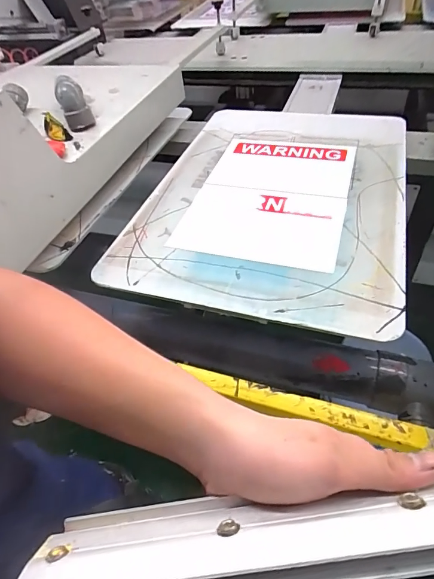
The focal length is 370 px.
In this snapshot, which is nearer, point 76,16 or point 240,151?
point 240,151

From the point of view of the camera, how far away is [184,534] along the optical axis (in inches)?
7.61

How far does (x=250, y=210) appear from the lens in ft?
2.86

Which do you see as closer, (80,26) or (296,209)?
(296,209)

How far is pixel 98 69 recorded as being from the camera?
130.8 centimetres

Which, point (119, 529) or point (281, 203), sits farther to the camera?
point (281, 203)

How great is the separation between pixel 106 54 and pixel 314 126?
4.162 feet

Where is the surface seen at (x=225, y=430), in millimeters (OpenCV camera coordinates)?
(5, 82, 214)

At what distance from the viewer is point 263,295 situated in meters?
0.68

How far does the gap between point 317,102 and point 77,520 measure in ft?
5.62

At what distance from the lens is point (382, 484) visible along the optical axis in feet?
0.62

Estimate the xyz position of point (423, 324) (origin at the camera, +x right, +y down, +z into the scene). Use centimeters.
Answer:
(94.9, 16.1, 168.5)

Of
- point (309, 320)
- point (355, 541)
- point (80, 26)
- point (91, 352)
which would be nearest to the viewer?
point (355, 541)

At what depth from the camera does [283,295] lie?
0.67m

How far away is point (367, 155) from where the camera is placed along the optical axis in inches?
40.58

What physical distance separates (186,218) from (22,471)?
0.65m

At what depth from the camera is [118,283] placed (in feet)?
2.40

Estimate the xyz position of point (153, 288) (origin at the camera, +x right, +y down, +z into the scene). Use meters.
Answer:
(-0.124, -0.003, 0.719)

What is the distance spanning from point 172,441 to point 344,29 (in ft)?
8.86

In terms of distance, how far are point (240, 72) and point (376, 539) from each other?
190.1 cm

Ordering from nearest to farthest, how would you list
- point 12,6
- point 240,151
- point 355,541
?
point 355,541, point 240,151, point 12,6

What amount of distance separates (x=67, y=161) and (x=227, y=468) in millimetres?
781

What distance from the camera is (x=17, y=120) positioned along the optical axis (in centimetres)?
65.2
